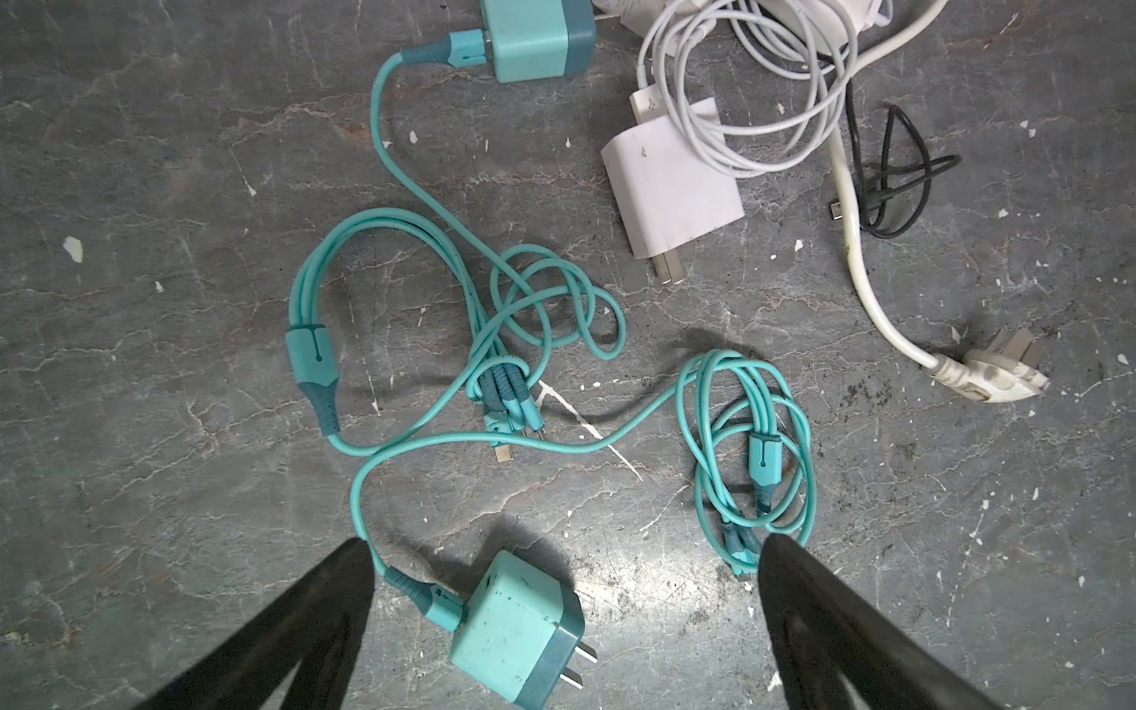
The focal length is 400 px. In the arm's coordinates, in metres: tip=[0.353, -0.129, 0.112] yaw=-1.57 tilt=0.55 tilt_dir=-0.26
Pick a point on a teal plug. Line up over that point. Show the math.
Teal plug: at (519, 627)
Spot straight below the gripper: (535, 462)
Gap right in the image ≈ -0.008 m
Gap up in the image ≈ -0.057 m
Image right, in the arm's axes = (cos(yaw), sin(yaw)) = (cos(-1.57), sin(-1.57)) = (0.001, -1.000)
Image up, in the arm's axes = (-sin(yaw), cos(yaw)) = (1.000, 0.001)
Move = gap right × image right + gap up × image up = -0.008 × (0.001, -1.000) + (-0.057) × (1.000, 0.001) = (-0.057, 0.008) m
New position = tip + move = (0.353, -0.129) + (-0.057, 0.008) = (0.296, -0.121) m
Distance to move = √((-0.057)² + 0.008²) = 0.058 m
Already lined up (within 0.02 m)? 0.058 ≥ 0.02, so no
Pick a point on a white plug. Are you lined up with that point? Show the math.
White plug: at (673, 190)
Spot straight below the gripper: (535, 462)
Gap right in the image ≈ 0.057 m
Gap up in the image ≈ 0.114 m
Image right, in the arm's axes = (cos(yaw), sin(yaw)) = (cos(-1.57), sin(-1.57)) = (0.001, -1.000)
Image up, in the arm's axes = (-sin(yaw), cos(yaw)) = (1.000, 0.001)
Move = gap right × image right + gap up × image up = 0.057 × (0.001, -1.000) + 0.114 × (1.000, 0.001) = (0.114, -0.057) m
New position = tip + move = (0.353, -0.129) + (0.114, -0.057) = (0.467, -0.186) m
Distance to move = √(0.114² + (-0.057)²) = 0.127 m
Lined up (within 0.02 m)? 0.127 ≥ 0.02, so no
